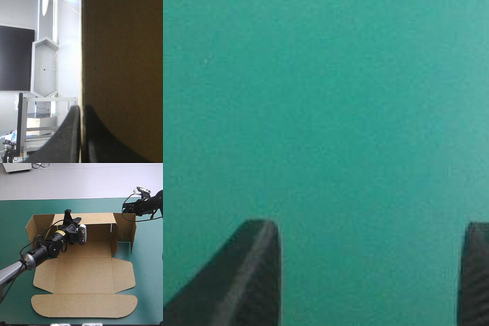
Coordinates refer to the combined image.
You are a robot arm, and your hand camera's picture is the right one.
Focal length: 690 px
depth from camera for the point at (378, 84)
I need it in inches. It's about 10.1 inches away.
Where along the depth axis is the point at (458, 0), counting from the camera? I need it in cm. It's about 24.2 centimetres away.
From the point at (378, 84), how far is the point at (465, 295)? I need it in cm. Around 15.0 centimetres.
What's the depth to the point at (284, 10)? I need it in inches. Depth: 11.0 inches.
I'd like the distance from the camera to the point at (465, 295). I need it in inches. The camera is 4.5 inches from the point at (465, 295).
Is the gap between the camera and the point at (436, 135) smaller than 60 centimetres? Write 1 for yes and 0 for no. 1
